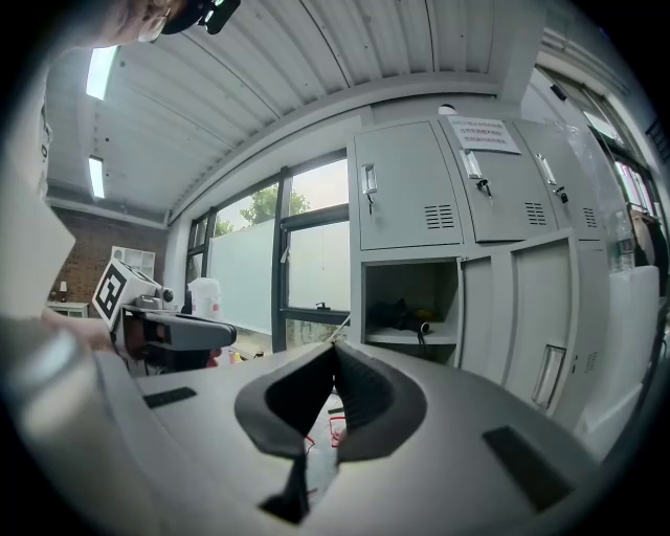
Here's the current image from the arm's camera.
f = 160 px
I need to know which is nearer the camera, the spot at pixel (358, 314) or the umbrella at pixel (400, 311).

the spot at pixel (358, 314)

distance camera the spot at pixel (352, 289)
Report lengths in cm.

~42 centimetres

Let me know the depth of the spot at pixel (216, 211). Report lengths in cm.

~230 centimetres

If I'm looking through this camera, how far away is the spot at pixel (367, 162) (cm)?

~43 centimetres

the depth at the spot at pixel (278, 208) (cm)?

~146 centimetres

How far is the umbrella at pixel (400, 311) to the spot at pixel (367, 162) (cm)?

~48 centimetres

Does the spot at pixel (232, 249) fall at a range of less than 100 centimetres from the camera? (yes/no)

no

